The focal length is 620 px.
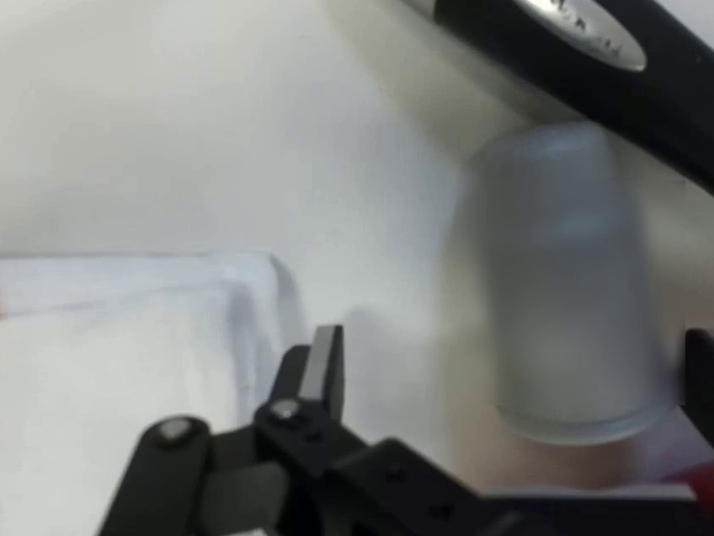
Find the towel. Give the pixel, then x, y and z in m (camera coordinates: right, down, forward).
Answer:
(81, 379), at (-0.068, 0.028, 0.156)

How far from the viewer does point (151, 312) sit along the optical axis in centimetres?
15.6

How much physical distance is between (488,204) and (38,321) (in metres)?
0.114

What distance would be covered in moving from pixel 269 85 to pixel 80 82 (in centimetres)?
4.7

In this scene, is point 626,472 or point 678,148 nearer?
point 678,148

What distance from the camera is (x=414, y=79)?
15.3cm

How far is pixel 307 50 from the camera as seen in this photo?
15.2cm

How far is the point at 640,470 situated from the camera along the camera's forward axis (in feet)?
0.621

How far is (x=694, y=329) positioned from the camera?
0.151 meters

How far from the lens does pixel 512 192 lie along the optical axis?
0.489 feet

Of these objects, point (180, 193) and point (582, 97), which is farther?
point (180, 193)

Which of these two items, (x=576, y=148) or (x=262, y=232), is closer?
(x=576, y=148)

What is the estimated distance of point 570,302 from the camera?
0.146 m

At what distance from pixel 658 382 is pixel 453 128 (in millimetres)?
82

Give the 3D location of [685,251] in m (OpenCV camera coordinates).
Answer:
(0.091, -0.005, 0.165)

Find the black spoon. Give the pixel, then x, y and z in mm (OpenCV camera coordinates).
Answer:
(663,100), at (62, -34, 122)

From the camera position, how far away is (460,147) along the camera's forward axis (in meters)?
0.158

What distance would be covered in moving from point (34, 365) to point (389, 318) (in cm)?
9.0

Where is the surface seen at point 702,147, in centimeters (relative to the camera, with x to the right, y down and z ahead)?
(7.2, -2.5, 12.5)
